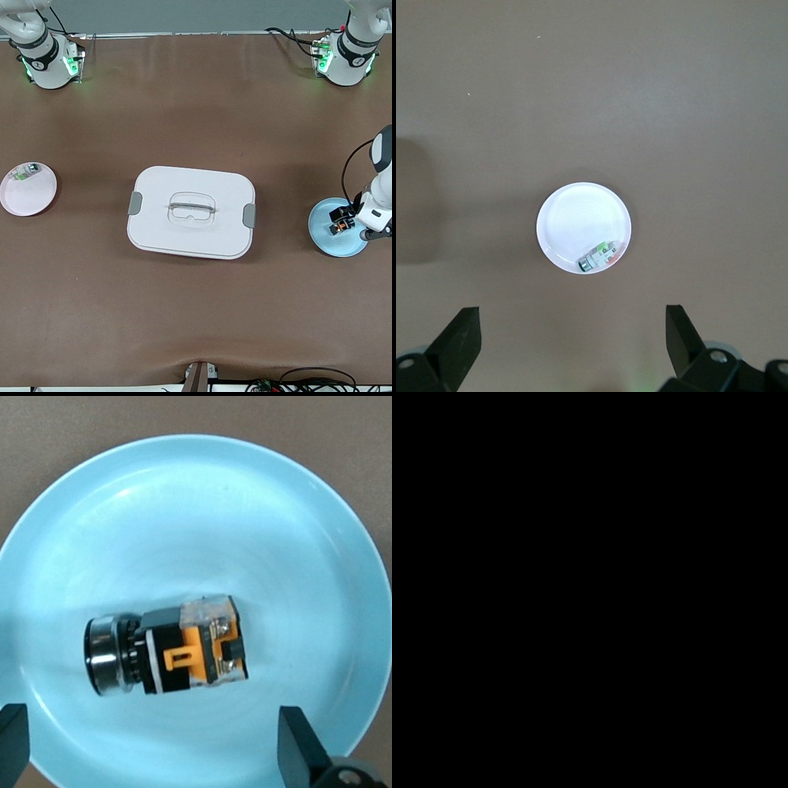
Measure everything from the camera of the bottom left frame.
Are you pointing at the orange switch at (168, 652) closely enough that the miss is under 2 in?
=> yes
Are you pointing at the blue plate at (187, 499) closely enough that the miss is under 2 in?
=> no
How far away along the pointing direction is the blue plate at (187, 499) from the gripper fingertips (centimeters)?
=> 3.7
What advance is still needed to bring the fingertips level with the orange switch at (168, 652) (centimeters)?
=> 1.1
